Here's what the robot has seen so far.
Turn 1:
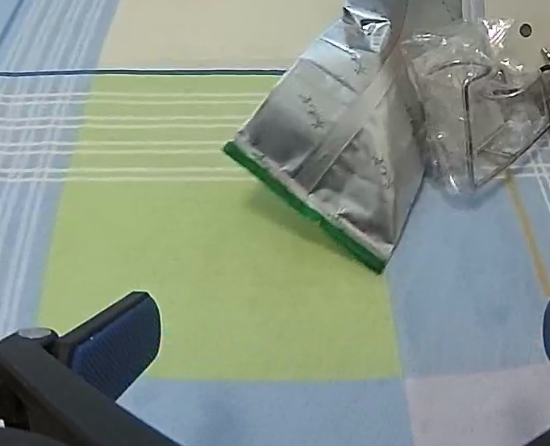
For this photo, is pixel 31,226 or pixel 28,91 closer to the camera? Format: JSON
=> {"value": "pixel 31,226"}
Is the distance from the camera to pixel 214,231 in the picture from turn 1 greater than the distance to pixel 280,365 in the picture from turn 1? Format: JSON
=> {"value": true}
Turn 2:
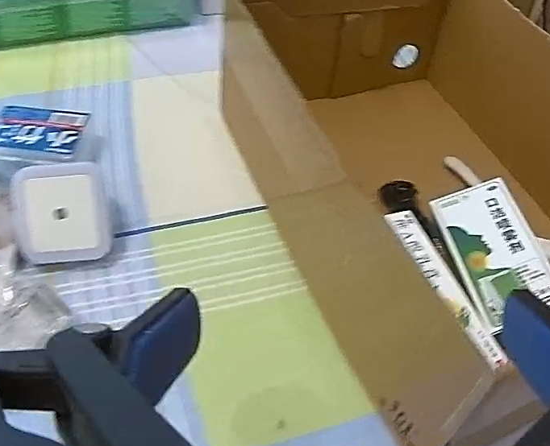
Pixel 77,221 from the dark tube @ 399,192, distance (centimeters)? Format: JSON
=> {"value_cm": 22.8}
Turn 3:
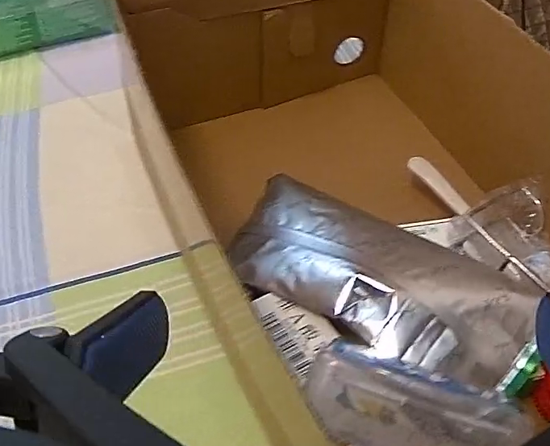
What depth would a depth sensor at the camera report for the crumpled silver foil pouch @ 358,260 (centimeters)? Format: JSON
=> {"value_cm": 28.5}
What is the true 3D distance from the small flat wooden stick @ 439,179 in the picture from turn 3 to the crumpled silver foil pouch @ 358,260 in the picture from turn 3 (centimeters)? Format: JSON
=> {"value_cm": 11.8}
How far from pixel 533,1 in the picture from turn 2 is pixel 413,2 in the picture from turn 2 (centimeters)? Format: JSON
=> {"value_cm": 64.4}
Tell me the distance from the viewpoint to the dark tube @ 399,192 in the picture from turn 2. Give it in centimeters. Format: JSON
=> {"value_cm": 43.5}
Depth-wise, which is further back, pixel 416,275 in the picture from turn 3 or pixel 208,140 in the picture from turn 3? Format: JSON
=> {"value": "pixel 208,140 in the picture from turn 3"}
